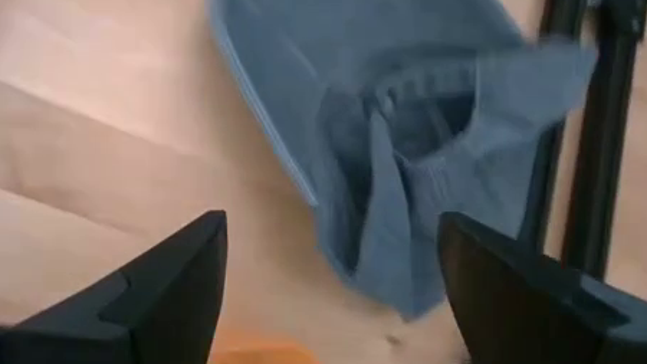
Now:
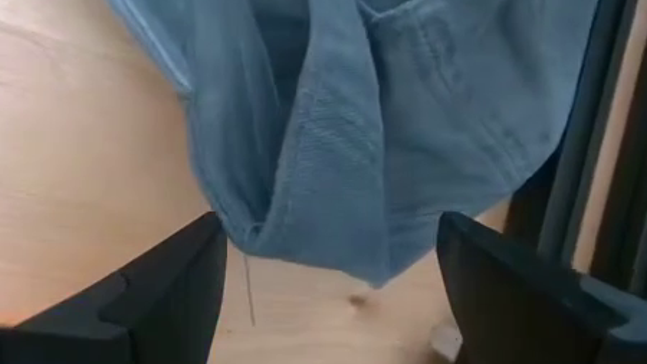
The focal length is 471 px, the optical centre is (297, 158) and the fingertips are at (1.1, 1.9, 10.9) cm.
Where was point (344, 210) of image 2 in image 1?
[396, 270]
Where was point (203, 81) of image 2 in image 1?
[320, 197]
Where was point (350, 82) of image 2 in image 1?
[393, 201]
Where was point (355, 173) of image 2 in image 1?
[396, 250]
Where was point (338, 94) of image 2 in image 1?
[388, 207]
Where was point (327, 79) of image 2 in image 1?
[382, 199]
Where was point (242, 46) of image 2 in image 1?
[334, 176]
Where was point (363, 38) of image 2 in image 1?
[398, 175]
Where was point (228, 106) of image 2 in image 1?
[333, 211]
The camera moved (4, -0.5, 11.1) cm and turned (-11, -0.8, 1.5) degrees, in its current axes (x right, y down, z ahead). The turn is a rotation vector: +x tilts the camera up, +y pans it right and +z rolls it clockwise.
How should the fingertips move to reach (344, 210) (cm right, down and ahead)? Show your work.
Match in image 1: (396, 270)
Lens distortion: small
Corrected for the turn = (396, 270) rotated by (11, 0.8, -1.5) degrees = (402, 175)
Disparity in x = 402 - 344 = 58 px
Pixels from centre = 402 - 297 = 105 px
Depth = (focal length * move right - pixels from centre * move ahead) / disparity = (471 * 4 - 105 * 11.1) / 58 = (1884 - 1165.5) / 58 = 718.5 / 58 = 12.4 cm
Right of the camera = (x - centre x) * depth / focal length = (344 - 297) * 12.4 / 471 = 1.2 cm
Down from the camera = (y - centre y) * depth / focal length = (210 - 158) * 12.4 / 471 = 1.4 cm
From the fingertips = (right, down, depth) - fingertips = (1.2, 1.4, 12.4) - (1.1, 1.9, 10.9) = (0.1, -0.5, 1.5) cm
Would the fingertips close on that exact spot? maybe
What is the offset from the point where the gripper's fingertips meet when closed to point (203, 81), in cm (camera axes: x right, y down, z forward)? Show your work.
Match in image 1: (320, 197)
Lens distortion: small
Corrected for the turn = (320, 197) rotated by (11, 0.8, -1.5) degrees = (327, 106)
Disparity in x = 327 - 203 = 124 px
Pixels from centre = 327 - 297 = 30 px
Depth = (focal length * move right - pixels from centre * move ahead) / disparity = (471 * 4 - 30 * 11.1) / 124 = (1884 - 333) / 124 = 1551 / 124 = 12.5 cm
Right of the camera = (x - centre x) * depth / focal length = (203 - 297) * 12.5 / 471 = -2.5 cm
Down from the camera = (y - centre y) * depth / focal length = (81 - 158) * 12.5 / 471 = -2.0 cm
From the fingertips = (right, down, depth) - fingertips = (-2.5, -2.0, 12.5) - (1.1, 1.9, 10.9) = (-3.6, -3.9, 1.6) cm
Would the fingertips close on that exact spot? no
